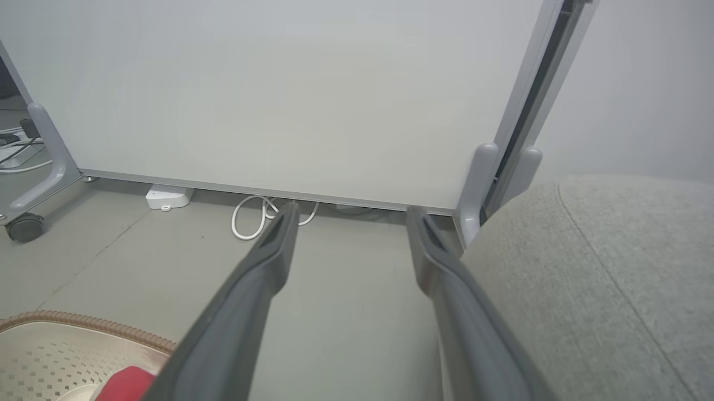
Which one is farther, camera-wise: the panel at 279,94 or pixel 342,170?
pixel 342,170

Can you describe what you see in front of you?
Past my two gripper fingers is a grey floor with a large white board on a wheeled frame, a white cable beneath it, a light grey fabric-covered object on the right, and a beige basket-like container holding something red at the lower left.

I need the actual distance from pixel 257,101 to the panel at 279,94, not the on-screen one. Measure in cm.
~4.5 centimetres

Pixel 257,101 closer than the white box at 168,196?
yep

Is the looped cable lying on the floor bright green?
No, it's white.

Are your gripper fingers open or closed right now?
My gripper is open.

